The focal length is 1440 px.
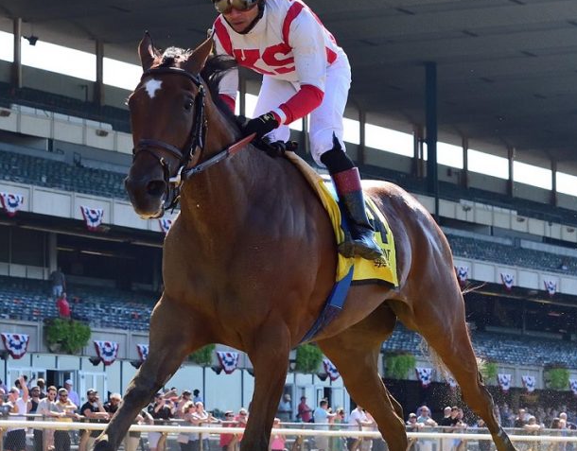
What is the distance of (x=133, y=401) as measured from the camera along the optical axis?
6168mm

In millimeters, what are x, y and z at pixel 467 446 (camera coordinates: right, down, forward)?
(2406, 2971, 19340)

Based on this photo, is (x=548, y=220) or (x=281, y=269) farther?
(x=548, y=220)

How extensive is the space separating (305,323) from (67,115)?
36.3m

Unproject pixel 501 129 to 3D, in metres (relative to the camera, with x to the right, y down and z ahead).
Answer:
(8.91, -4.03, 60.04)

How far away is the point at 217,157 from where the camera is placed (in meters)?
6.43

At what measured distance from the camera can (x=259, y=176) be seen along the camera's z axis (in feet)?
22.1

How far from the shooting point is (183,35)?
150ft

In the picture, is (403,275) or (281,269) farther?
(403,275)

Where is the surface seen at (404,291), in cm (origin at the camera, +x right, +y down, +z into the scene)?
(66, 38, 825)

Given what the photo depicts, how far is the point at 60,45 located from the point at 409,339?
15.2m

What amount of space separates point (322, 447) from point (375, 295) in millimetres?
10979

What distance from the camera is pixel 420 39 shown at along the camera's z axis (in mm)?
45123

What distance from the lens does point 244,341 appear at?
21.4 ft

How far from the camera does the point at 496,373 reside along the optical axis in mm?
41617

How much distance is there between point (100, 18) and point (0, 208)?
11.3 metres

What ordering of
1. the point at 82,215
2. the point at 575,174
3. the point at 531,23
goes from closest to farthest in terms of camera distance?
the point at 82,215, the point at 531,23, the point at 575,174

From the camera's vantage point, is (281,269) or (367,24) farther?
(367,24)

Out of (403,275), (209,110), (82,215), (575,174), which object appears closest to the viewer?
(209,110)

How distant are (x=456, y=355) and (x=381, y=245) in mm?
1289

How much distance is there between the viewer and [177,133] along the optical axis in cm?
607

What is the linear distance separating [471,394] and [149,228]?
2979 centimetres

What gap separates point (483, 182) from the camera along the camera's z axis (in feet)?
206
